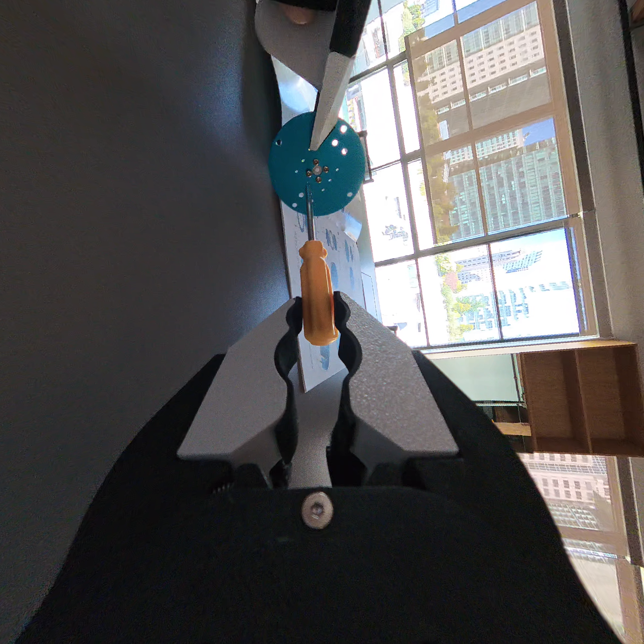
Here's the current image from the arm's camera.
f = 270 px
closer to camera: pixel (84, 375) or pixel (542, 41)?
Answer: The nearer one is pixel (84, 375).
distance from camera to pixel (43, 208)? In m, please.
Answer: Pixel (43, 208) sits about 0.09 m away.
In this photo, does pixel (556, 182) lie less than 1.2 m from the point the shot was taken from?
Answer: nope
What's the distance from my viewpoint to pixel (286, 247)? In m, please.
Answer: 0.25 m from the camera.
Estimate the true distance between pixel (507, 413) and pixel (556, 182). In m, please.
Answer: I'd say 2.50 m.
